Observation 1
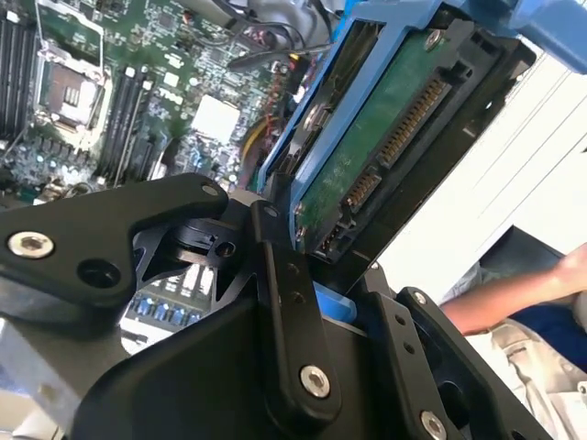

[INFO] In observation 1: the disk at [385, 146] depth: 9.9 cm
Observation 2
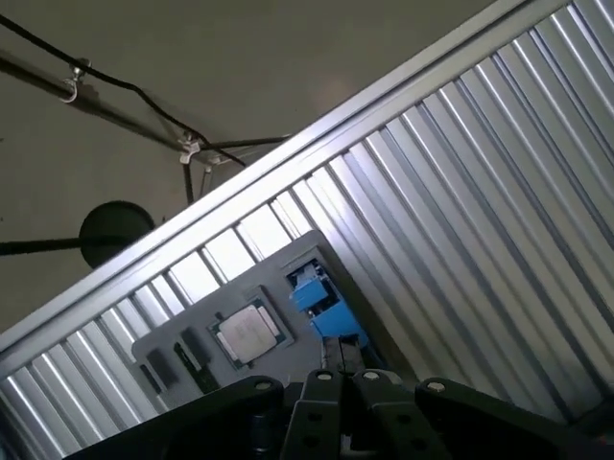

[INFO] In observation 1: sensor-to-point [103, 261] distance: 7.0 cm
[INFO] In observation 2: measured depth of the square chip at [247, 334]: 33.1 cm
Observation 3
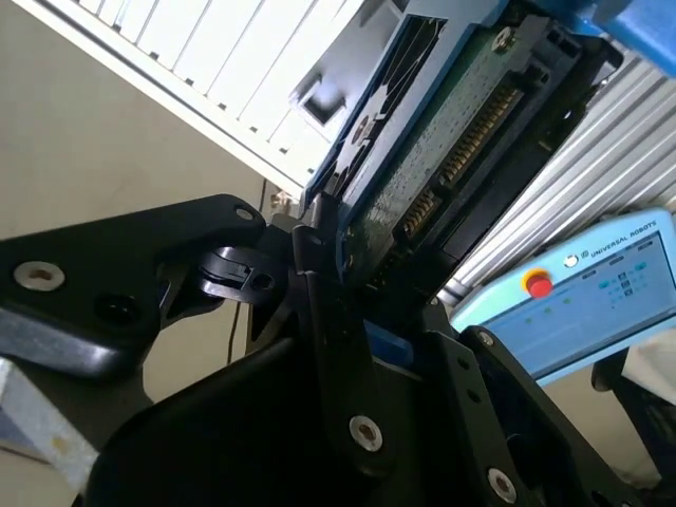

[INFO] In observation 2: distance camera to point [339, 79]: 115.6 cm
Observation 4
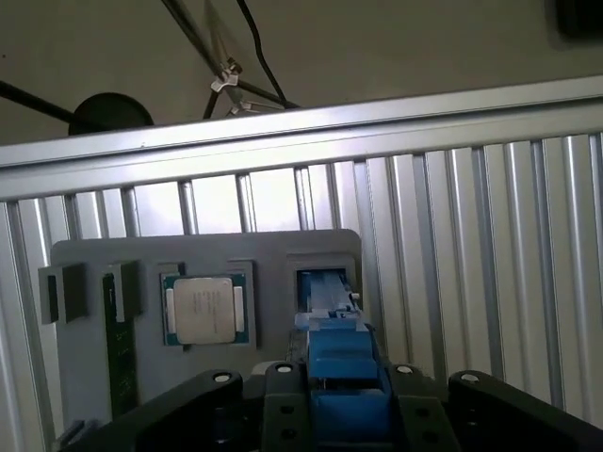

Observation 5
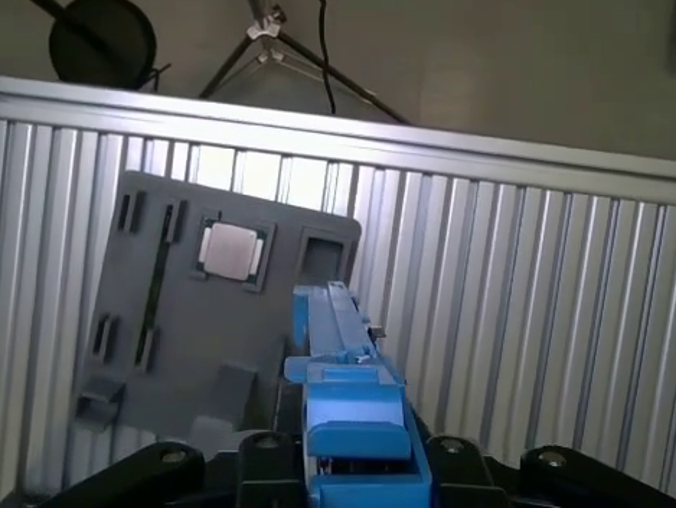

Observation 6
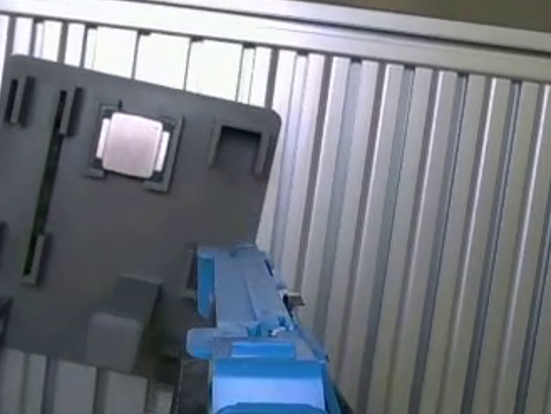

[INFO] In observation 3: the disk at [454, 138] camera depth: 10.2 cm
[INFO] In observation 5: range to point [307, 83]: 125.4 cm
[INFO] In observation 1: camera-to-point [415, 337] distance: 9.4 cm
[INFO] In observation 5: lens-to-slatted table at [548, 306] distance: 51.0 cm
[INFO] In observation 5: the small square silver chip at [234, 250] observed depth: 46.5 cm
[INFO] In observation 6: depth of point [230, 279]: 19.8 cm
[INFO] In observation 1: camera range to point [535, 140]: 49.9 cm
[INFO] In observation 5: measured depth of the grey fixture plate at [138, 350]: 46.0 cm
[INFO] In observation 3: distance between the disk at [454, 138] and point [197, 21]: 40.9 cm
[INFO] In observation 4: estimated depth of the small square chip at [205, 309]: 23.7 cm
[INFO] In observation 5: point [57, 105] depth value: 46.6 cm
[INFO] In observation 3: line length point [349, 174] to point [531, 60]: 7.5 cm
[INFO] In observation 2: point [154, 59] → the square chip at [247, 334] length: 114.2 cm
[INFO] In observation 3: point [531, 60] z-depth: 9.0 cm
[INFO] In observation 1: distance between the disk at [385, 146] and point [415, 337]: 5.1 cm
